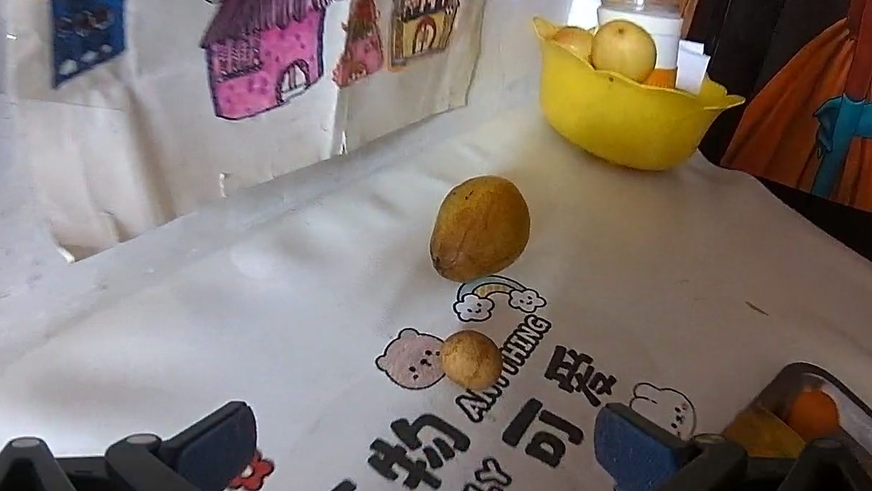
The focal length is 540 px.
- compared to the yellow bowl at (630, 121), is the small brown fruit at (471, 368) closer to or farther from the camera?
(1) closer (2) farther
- (1) closer
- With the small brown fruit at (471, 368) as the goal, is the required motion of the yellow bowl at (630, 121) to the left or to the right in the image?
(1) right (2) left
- (2) left
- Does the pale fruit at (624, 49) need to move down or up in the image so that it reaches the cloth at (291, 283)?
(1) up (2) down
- (2) down
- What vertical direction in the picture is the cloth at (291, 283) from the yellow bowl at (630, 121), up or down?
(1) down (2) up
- (1) down
